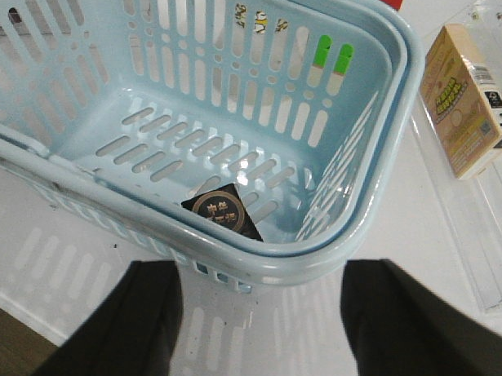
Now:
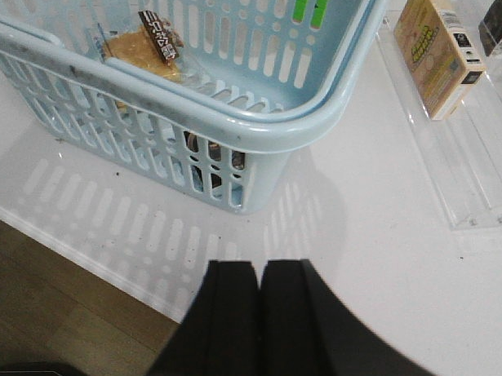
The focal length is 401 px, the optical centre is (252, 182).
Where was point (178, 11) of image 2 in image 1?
[183, 64]
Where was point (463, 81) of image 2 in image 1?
[495, 146]
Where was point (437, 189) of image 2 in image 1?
[465, 262]
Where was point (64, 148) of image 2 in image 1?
[58, 215]
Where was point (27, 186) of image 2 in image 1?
[18, 260]
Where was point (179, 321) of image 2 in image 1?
out of view
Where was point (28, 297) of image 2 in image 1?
hidden
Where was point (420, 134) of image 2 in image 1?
[445, 196]
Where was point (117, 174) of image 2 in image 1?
[115, 246]
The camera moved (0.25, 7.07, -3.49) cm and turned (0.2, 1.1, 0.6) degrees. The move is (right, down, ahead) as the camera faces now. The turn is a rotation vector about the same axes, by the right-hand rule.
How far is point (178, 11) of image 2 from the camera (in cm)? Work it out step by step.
Same point in image 1: (183, 64)
Lens distortion: small
Corrected for the turn = (183, 64) rotated by (-0.2, -1.1, -0.6) degrees = (174, 66)
Shift in y = 66 - 11 = 55 px
Pixels from centre = 66 - 182 = -116 px
Depth = (focal length * move down - pixels from centre * move ahead) / shift = (401 * 7.07 - (-116) * (-3.49)) / 55 = (2835.07 - 404.84) / 55 = 2430.23 / 55 = 44.2 cm
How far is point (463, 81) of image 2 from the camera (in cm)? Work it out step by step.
Same point in image 1: (495, 146)
Lens distortion: small
Corrected for the turn = (495, 146) rotated by (-0.2, -1.1, -0.6) degrees = (484, 145)
Shift in y = 145 - 81 = 64 px
Pixels from centre = 145 - 182 = -37 px
Depth = (focal length * move down - pixels from centre * move ahead) / shift = (401 * 7.07 - (-37) * (-3.49)) / 64 = (2835.07 - 129.13) / 64 = 2705.94 / 64 = 42.3 cm
